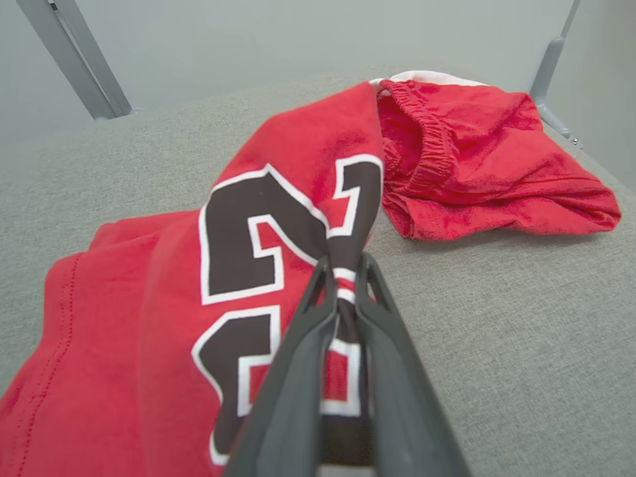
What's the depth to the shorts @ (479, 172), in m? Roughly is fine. 0.20 metres
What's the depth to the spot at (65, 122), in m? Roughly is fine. 0.61 metres
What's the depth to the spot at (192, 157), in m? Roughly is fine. 0.29 metres
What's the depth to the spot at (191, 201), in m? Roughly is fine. 0.25 metres
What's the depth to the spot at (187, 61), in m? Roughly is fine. 0.59 metres
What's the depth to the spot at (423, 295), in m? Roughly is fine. 0.19 metres
